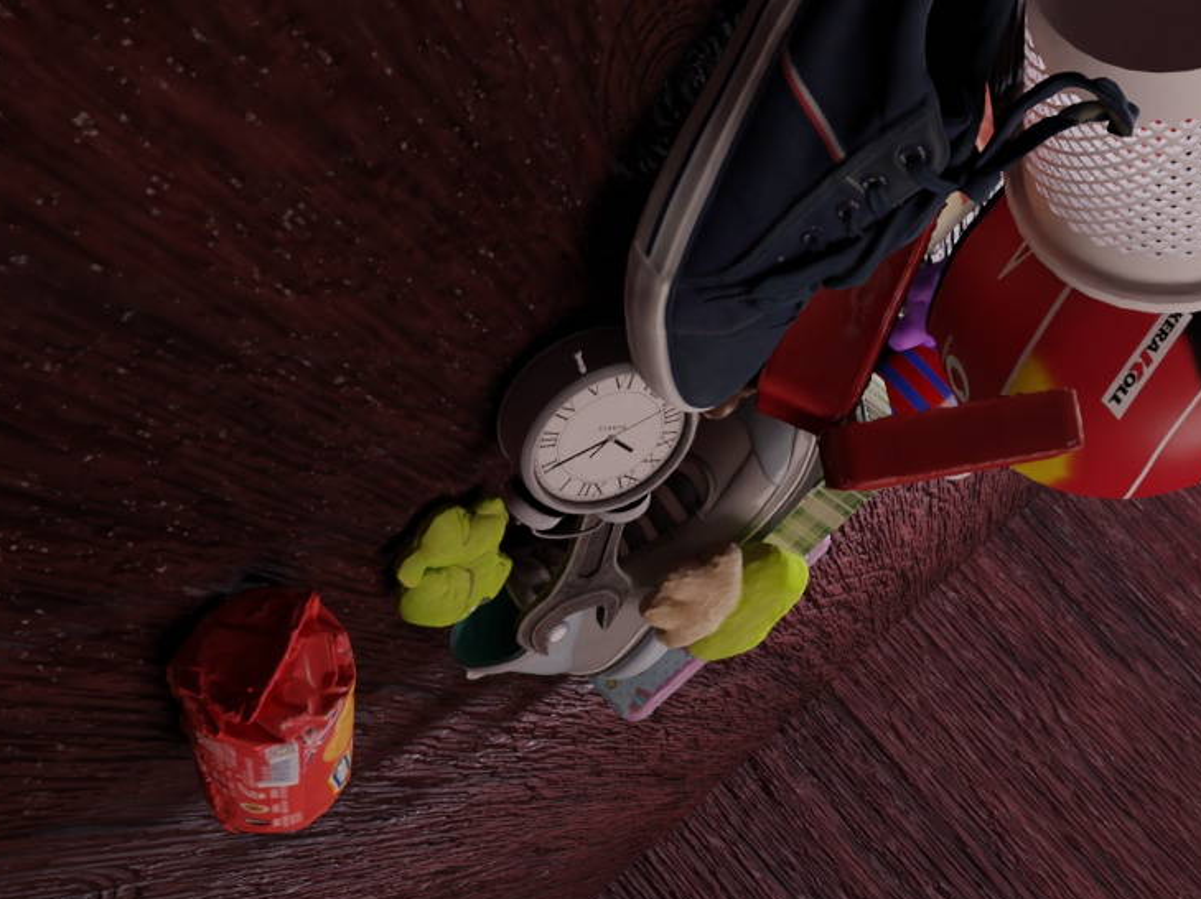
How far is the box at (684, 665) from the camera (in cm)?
116.3
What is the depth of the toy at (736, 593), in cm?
90.1
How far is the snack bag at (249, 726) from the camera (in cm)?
72.0
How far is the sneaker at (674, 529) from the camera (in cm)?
90.0
